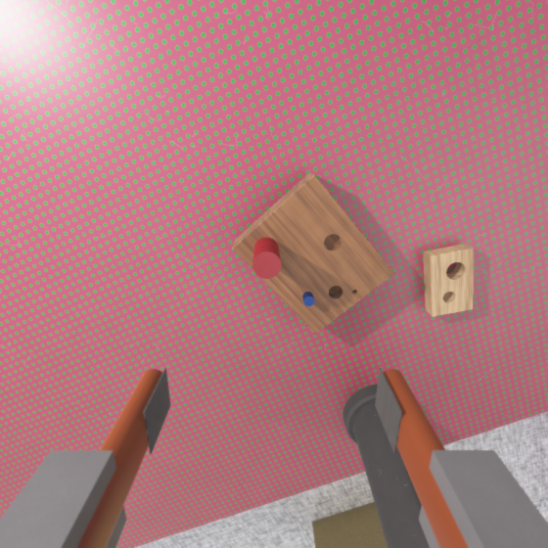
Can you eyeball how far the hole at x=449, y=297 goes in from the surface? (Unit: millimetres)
Approx. 10 millimetres.
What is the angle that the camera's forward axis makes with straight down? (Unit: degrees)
Approx. 20°.
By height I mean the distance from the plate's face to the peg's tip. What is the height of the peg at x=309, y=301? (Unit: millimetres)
Approx. 12 millimetres.
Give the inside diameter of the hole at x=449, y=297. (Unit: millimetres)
Approx. 14 millimetres.
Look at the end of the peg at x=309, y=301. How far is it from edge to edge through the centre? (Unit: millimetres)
Approx. 11 millimetres.
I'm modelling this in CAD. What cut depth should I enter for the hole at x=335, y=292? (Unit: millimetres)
Approx. 13 millimetres.
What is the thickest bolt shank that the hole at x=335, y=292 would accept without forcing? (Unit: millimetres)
Approx. 15 millimetres.
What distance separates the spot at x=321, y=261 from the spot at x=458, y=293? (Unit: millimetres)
Approx. 161 millimetres.
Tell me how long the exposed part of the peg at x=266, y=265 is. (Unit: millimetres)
Approx. 49 millimetres.
